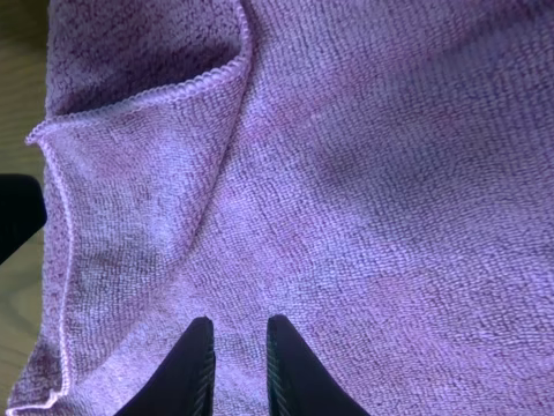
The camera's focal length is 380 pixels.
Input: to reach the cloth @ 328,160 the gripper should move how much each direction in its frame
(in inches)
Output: I'd say 1.2 inches to the right, 1.3 inches up and 1.8 inches forward.
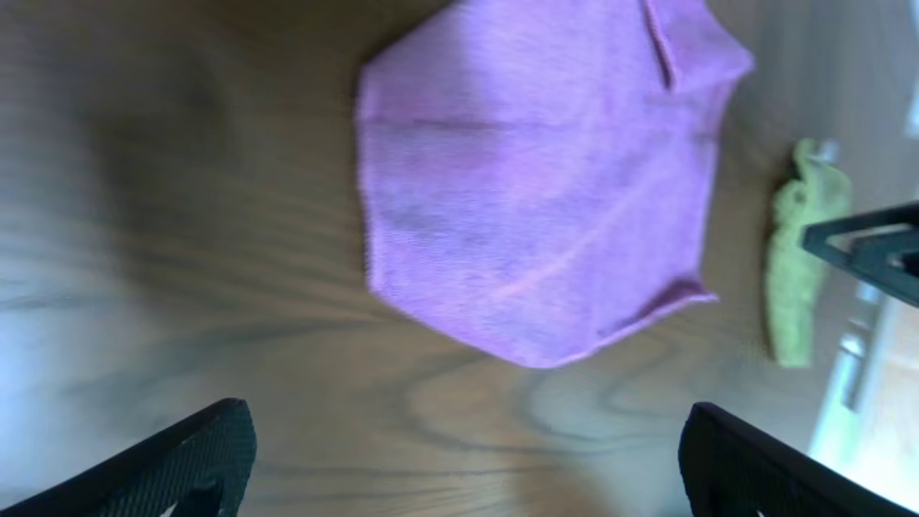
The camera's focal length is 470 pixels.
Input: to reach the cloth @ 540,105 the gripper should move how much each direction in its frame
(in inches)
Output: I'd say 1.7 inches to the right, 1.4 inches up and 7.6 inches forward.
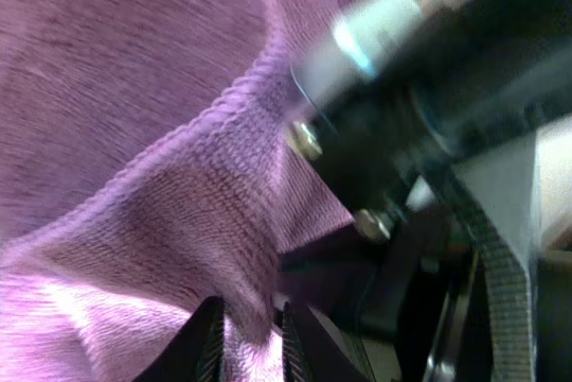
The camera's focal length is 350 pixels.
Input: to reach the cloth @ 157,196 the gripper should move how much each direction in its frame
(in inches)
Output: I'd say 1.3 inches to the left, 0.6 inches up and 1.6 inches forward.
